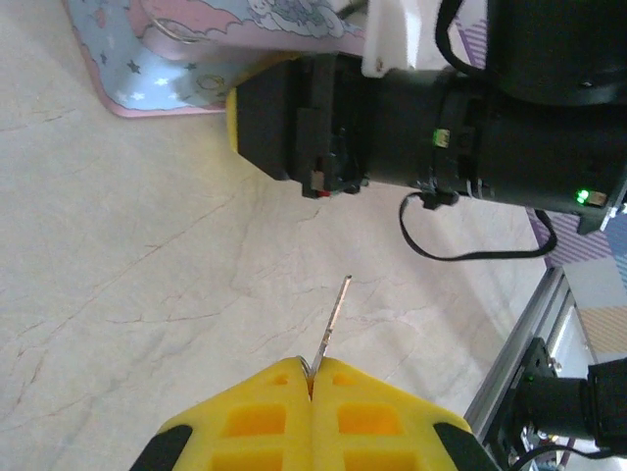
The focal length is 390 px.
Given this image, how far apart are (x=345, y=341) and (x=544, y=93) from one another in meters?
0.212

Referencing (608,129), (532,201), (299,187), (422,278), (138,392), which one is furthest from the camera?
(422,278)

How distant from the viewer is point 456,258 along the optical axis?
42.6cm

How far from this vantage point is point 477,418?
38.0 cm

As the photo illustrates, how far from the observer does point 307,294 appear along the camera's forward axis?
0.890 feet

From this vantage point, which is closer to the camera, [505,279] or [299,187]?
[299,187]

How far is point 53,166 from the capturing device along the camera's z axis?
0.601ft

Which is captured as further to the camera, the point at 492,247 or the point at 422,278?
the point at 492,247

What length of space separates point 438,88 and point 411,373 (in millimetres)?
248

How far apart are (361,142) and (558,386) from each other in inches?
15.73

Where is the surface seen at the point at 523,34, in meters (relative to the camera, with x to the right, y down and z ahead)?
(0.064, -0.059, 0.112)

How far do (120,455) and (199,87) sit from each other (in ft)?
0.607

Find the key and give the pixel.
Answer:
(333, 316)

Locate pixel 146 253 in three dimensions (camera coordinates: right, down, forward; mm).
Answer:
(-86, 9, 204)

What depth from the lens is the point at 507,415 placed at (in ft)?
1.326

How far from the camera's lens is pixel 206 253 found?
0.743 feet

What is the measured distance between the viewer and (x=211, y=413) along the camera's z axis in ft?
0.221

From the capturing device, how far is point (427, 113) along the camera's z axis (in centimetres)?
16.3
